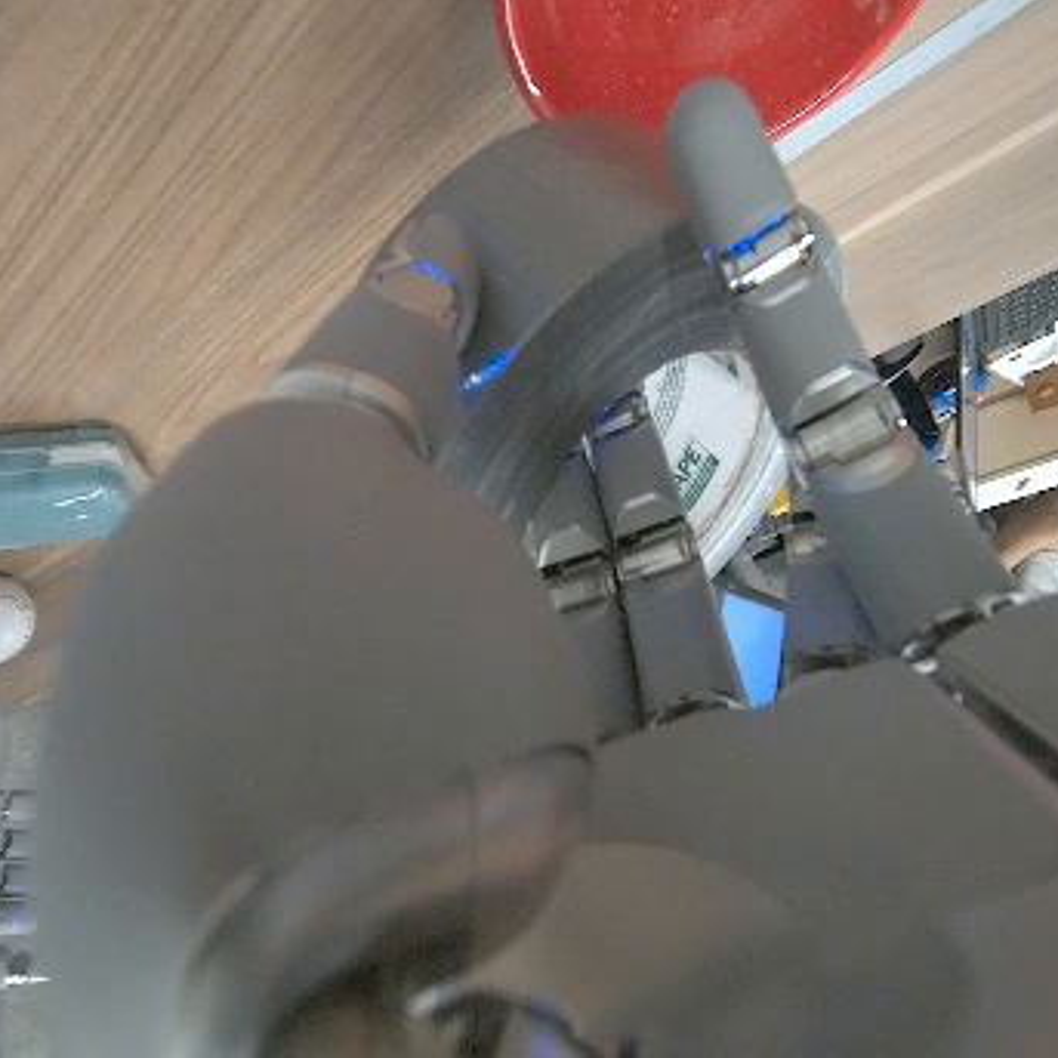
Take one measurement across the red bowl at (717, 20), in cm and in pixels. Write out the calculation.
True size ≈ 14.3 cm
Edge pixels: (504, 43), (892, 43)
Size in pixels = 892 - 504 = 388 px
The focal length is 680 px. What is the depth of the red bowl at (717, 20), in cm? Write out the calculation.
Distance = focal length * true size / size in pixels = 680 * 14.3 / 388 = 25.1 cm
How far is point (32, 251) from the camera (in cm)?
32.5
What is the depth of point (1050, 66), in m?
0.36
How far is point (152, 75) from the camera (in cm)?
26.9
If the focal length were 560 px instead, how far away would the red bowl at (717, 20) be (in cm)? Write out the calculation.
Distance = focal length * true size / size in pixels = 560 * 14.3 / 388 = 20.6 cm
